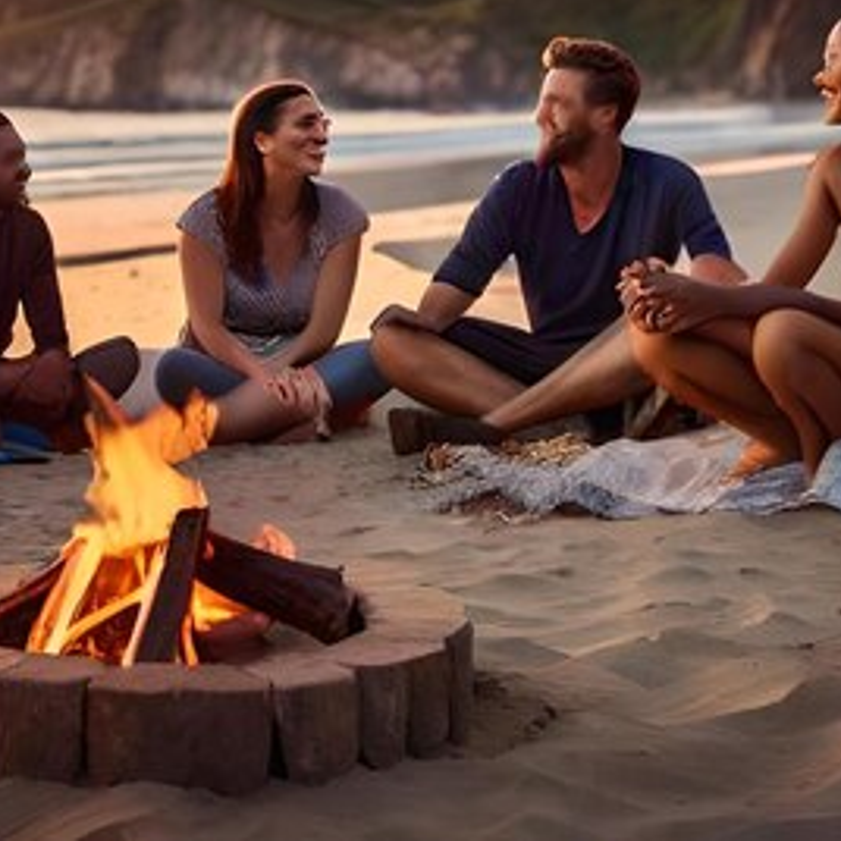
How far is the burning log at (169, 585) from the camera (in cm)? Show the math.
Edges: (186, 508), (153, 664)
Real size ≈ 37.4 cm
Size in pixels = sqrt((186 - 153)^2 + (664 - 508)^2) = 159 px
Focal length ≈ 2030 px
Distance from the camera = focal length * real size / size in pixels = 2030 * 37.4 / 159 = 477.5 cm
